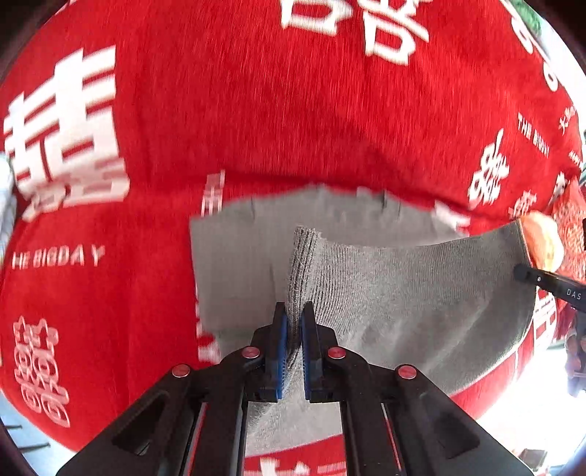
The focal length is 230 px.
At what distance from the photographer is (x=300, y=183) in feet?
1.25

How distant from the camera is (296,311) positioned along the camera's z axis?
133mm

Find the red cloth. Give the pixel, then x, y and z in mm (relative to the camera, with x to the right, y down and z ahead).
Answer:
(256,109), at (-52, -187, 260)

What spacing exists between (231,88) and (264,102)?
0.05 meters

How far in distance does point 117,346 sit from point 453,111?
65.5cm

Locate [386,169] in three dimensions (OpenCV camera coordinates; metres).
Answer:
(0.159, -0.137, 0.352)

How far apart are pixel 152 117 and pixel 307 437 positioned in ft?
1.49

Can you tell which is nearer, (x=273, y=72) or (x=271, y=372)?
(x=271, y=372)

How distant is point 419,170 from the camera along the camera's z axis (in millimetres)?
355

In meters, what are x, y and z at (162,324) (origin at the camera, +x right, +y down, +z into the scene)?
(-0.173, 0.099, 0.247)

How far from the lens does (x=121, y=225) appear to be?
291 mm

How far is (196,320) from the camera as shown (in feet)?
0.82

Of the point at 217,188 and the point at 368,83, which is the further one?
the point at 217,188

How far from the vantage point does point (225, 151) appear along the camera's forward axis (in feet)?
1.00

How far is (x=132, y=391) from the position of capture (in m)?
0.19

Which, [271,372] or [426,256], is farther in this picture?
[426,256]

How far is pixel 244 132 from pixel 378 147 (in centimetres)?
20.9

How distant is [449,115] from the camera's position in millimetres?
282

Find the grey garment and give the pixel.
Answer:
[403, 293]
